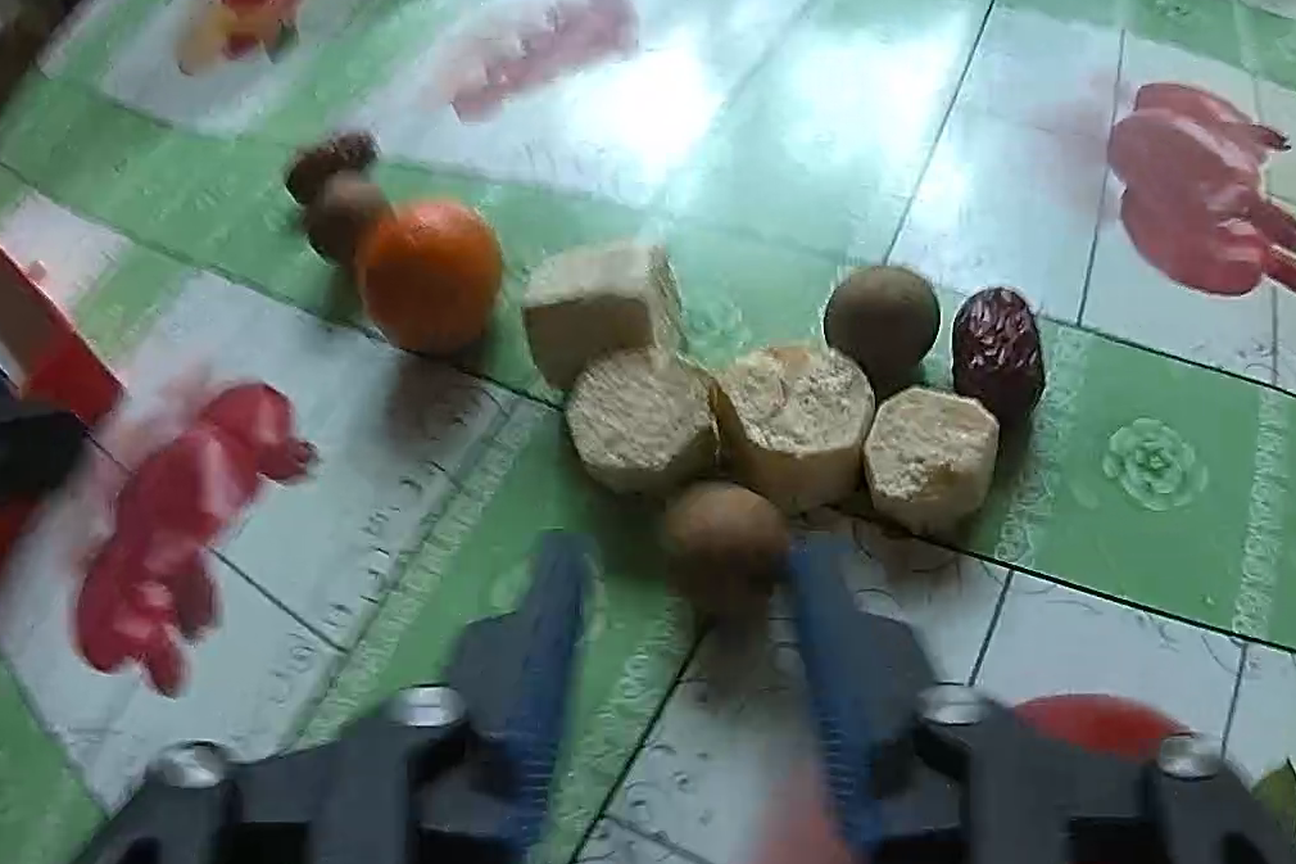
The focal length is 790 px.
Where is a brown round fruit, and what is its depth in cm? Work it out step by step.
Location: (882, 315)
Edge pixels: (847, 276), (923, 364)
Size in pixels = √((923 − 847)² + (364 − 276)²) = 116 px
Real size ≈ 2.3 cm
Distance from the camera = focal length × real size / size in pixels = 790 × 2.3 / 116 = 15.7 cm
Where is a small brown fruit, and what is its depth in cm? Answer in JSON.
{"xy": [728, 535], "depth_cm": 12.6}
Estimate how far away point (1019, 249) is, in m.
0.175
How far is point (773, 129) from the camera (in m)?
0.216
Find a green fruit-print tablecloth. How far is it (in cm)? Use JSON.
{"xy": [1244, 470], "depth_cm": 13.1}
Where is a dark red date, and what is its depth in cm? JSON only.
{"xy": [997, 342], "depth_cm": 14.3}
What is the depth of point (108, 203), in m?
0.282
